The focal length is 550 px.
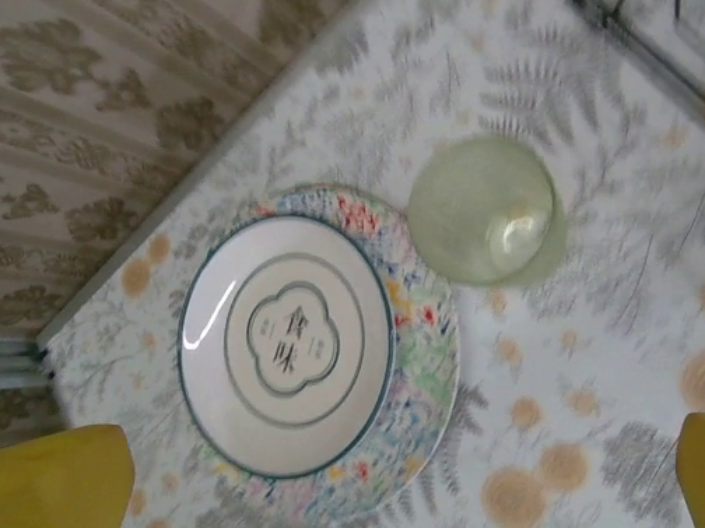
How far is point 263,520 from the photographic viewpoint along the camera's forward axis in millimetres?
451

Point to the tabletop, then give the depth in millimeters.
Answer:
(609, 372), 337 millimeters

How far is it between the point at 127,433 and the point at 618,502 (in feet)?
1.427

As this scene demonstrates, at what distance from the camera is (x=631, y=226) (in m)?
0.341

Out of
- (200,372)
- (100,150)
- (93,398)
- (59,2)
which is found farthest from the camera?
(93,398)

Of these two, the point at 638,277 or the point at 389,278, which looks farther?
the point at 389,278

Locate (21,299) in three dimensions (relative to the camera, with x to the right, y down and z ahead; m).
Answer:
(-0.355, 0.038, 0.608)

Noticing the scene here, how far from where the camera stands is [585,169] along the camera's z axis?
360mm

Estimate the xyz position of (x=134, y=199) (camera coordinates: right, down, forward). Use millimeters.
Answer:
(-223, -67, 572)

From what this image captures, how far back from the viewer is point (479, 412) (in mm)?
376

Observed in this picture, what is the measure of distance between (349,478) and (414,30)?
0.356 metres

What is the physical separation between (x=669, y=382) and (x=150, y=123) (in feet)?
1.529

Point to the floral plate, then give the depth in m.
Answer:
[425,355], 0.384 m

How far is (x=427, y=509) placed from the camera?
15.15 inches

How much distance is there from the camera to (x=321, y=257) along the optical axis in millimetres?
432

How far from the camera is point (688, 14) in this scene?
33.9cm

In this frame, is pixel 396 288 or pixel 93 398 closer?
pixel 396 288

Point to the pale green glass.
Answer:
(483, 211)

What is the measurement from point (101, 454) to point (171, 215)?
0.490 meters

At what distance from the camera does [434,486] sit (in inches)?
15.14
